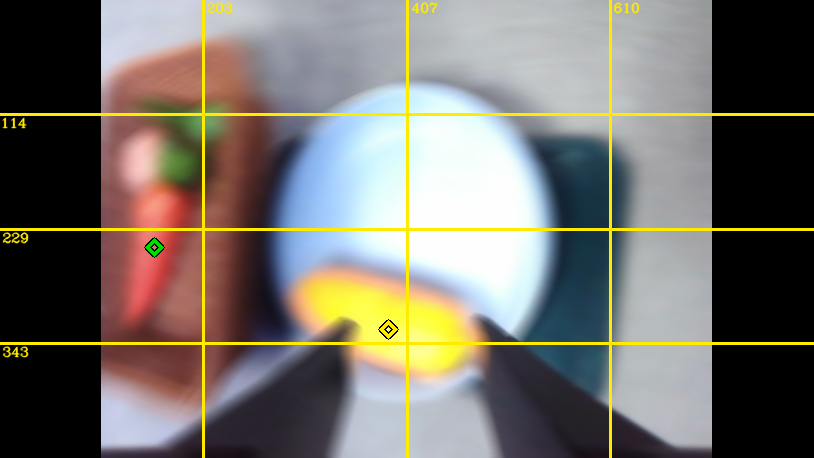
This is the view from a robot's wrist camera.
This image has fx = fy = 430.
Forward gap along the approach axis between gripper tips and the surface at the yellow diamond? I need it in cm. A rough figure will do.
Around 11 cm.
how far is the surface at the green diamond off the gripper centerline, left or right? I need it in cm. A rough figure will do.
23 cm to the left.
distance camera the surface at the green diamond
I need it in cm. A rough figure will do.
Around 38 cm.
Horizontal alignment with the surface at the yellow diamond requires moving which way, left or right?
Left.
